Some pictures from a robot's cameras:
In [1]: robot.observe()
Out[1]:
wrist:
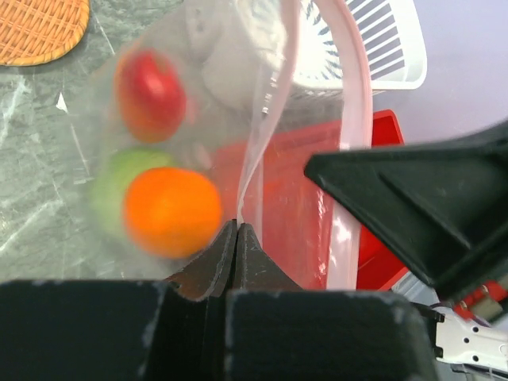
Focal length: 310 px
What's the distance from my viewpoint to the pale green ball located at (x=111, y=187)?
Roughly 36.0 cm.
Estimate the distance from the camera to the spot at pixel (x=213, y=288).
Roughly 7.3 cm.
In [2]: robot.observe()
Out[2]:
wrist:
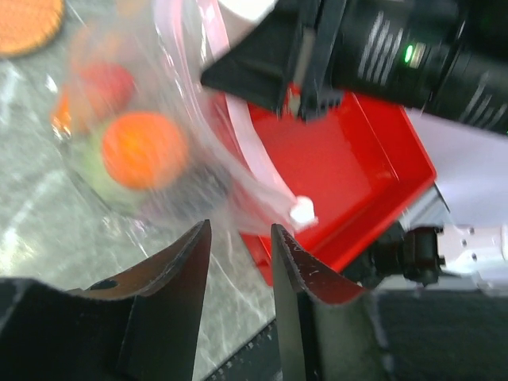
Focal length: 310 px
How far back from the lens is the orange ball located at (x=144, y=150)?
Close to 27.3 cm.
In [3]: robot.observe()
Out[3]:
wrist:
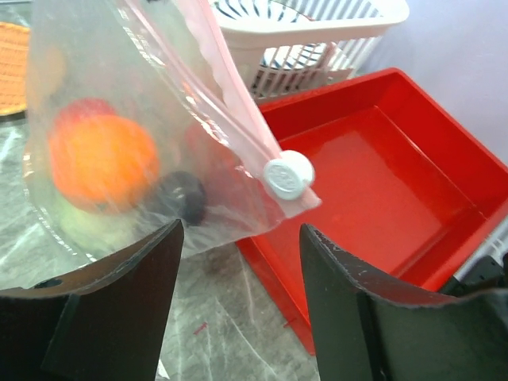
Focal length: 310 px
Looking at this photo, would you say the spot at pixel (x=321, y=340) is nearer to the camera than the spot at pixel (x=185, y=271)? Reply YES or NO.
YES
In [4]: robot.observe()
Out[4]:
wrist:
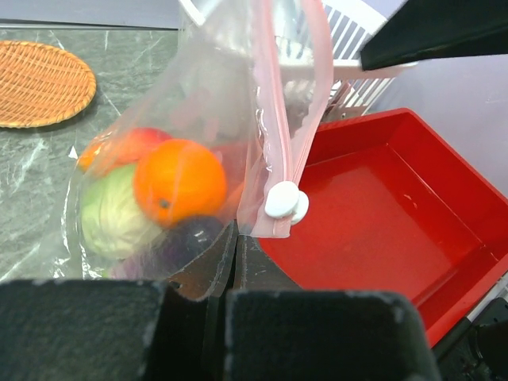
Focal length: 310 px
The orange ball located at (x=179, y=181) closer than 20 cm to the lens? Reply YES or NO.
NO
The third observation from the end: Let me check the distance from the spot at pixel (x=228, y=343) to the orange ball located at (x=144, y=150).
It's about 28.8 cm.
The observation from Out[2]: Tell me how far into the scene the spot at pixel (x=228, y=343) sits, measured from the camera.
About 41.7 cm.
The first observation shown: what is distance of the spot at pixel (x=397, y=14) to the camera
The spot at pixel (x=397, y=14) sits about 56.0 cm away.
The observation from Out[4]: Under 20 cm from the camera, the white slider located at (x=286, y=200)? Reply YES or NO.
YES
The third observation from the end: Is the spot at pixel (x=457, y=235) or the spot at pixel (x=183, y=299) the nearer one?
The spot at pixel (x=183, y=299) is in front.
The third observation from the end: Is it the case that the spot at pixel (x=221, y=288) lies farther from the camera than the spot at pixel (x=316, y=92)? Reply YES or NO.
YES
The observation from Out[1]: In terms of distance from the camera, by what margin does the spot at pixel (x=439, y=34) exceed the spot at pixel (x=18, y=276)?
Roughly 29.5 cm.
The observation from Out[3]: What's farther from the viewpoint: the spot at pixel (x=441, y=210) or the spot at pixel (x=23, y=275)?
The spot at pixel (x=441, y=210) is further.
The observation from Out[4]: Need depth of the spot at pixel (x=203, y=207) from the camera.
24.1 cm, roughly.
